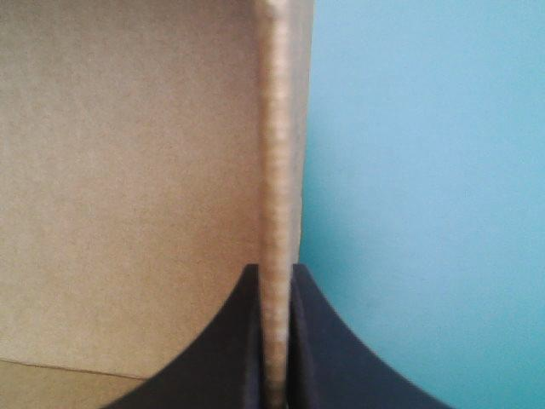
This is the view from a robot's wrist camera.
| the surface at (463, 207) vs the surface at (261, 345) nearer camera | the surface at (261, 345) |
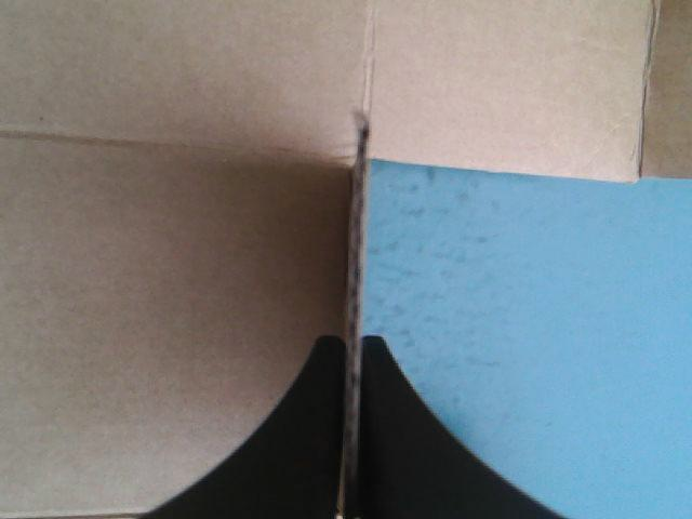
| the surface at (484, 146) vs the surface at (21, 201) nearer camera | the surface at (21, 201) |
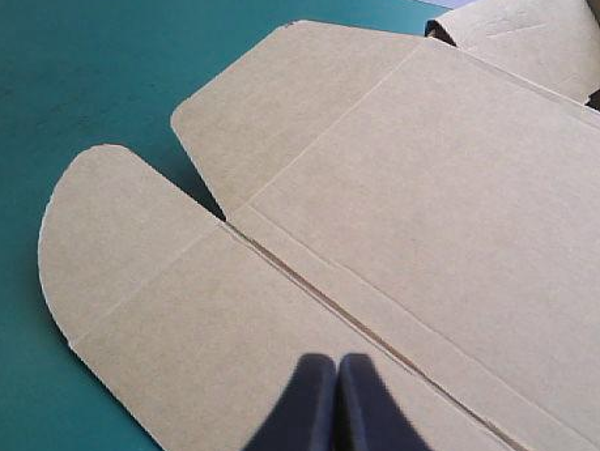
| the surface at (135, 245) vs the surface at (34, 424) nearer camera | the surface at (34, 424) |
